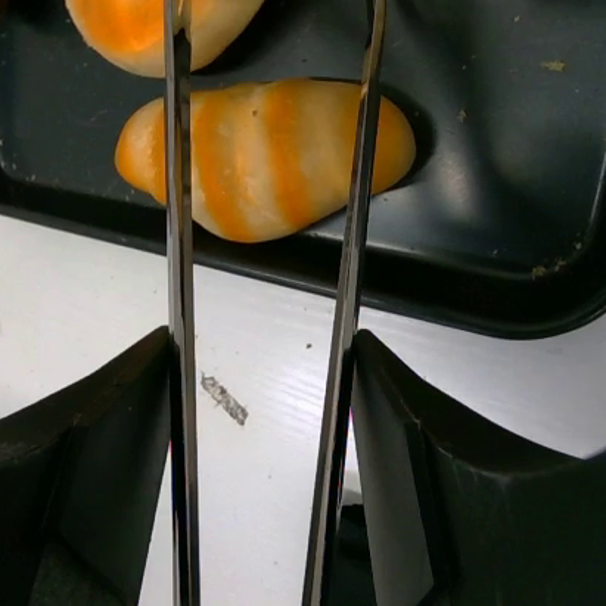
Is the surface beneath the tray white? Yes, the surface is white.
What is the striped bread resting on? A dark tray.
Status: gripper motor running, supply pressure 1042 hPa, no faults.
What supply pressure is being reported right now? 1042 hPa
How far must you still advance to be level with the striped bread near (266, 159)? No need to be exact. About 0.08 metres.
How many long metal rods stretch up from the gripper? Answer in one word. Two
